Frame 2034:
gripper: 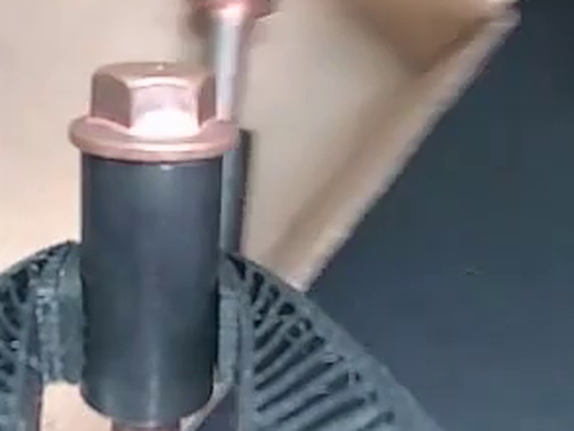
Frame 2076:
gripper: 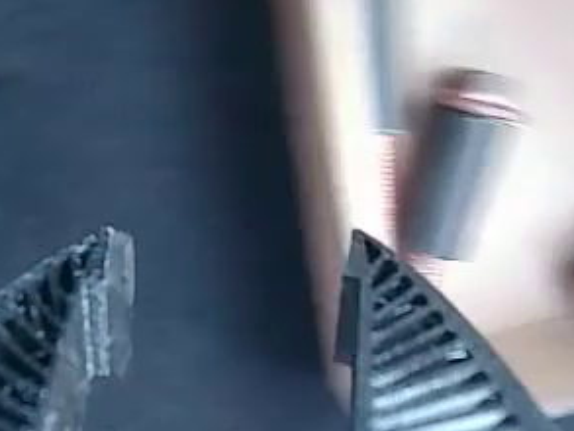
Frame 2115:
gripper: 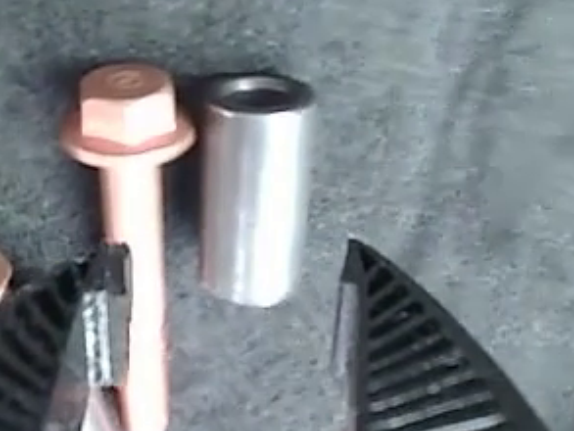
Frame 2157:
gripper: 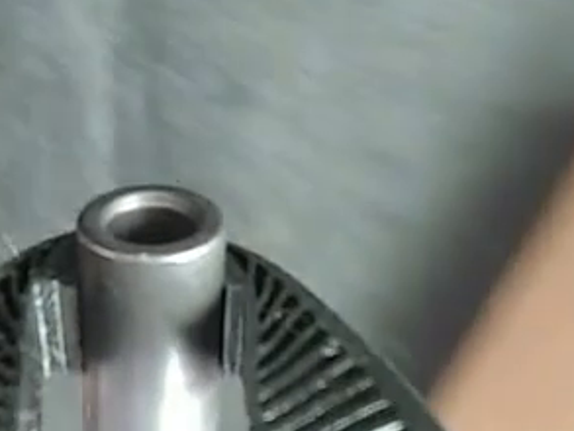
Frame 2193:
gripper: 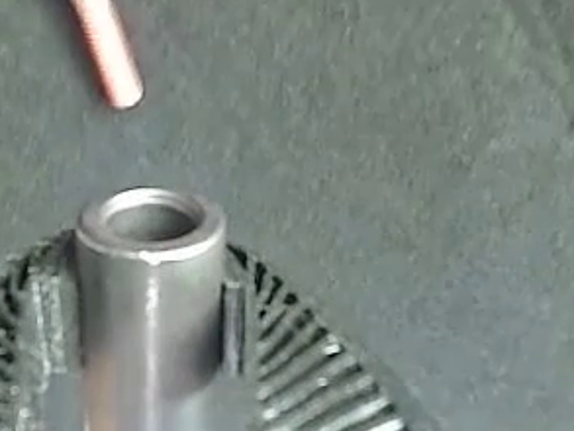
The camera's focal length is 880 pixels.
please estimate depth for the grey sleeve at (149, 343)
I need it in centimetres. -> Around 12.0 cm.
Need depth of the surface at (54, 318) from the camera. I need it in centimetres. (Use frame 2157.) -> Around 12.0 cm.
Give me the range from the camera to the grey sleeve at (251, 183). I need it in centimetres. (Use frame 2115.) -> Around 13.8 cm.
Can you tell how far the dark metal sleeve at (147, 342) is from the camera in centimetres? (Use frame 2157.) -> Around 11.9 cm.
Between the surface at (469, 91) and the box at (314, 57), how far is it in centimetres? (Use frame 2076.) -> Around 5.2 cm.
